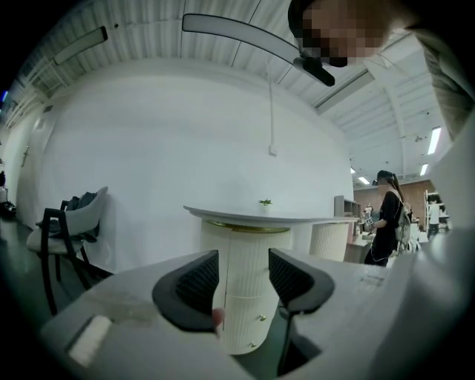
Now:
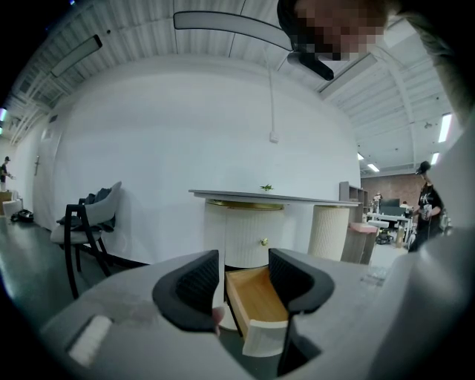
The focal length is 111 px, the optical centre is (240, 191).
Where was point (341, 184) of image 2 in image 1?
[335, 198]
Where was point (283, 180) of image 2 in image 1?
[280, 195]
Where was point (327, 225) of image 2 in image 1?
[326, 242]
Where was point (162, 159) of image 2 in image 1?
[155, 166]
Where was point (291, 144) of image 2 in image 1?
[289, 158]
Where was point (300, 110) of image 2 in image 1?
[298, 125]
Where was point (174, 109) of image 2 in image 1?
[171, 113]
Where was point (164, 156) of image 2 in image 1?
[157, 162]
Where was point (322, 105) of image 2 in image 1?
[319, 119]
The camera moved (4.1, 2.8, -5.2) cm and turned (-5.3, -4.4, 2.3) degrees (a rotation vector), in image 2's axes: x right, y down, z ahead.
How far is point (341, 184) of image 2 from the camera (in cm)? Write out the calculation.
Match in image 1: (335, 198)
Lens distortion: too large to triangulate
Estimated depth ≈ 119.9 cm
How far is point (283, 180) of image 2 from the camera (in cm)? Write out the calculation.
Match in image 1: (280, 195)
Lens distortion: small
Without the rotation = (280, 195) rotated by (5.3, 4.4, -2.3) degrees = (290, 183)
Shift in x = 290 - 283 = 7 px, too small to triangulate
Estimated depth ≈ 99.3 cm
